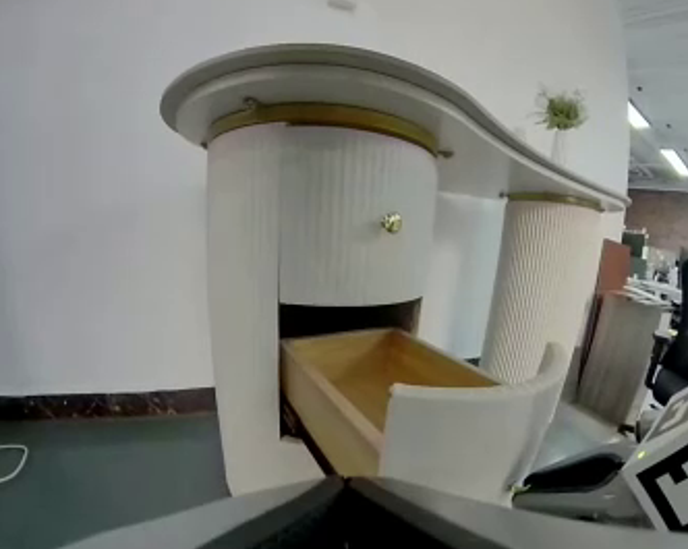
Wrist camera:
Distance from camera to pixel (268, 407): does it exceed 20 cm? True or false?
true

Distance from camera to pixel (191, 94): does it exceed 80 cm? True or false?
false

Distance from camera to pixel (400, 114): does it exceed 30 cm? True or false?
true

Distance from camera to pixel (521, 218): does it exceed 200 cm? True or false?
false

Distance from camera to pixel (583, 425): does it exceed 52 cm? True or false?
true

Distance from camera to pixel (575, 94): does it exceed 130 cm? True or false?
false

